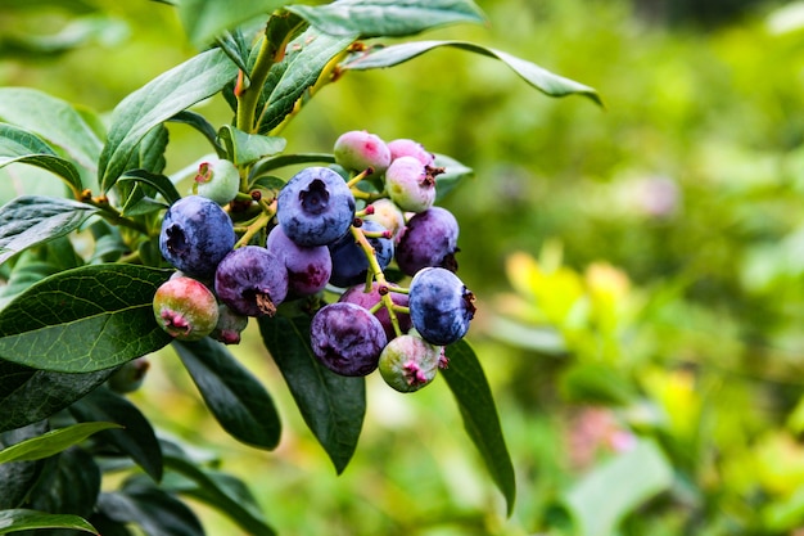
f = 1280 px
**Where along the depth axis is the blueberry @ (195, 235), counting from the camera, in inches?**
8.9 inches from the camera.

**Which is farther from the spot the photo was taken from, the green leaf @ (513, 62) or the unripe pink blueberry @ (185, 309)?**
The green leaf is further away.

**What's the camera depth reading for the cluster of blueberries @ (326, 257), in inches?**
Its depth is about 9.3 inches.

**Estimate the distance between the camera and point (168, 316). Use inches.**
Somewhere near 8.9 inches.

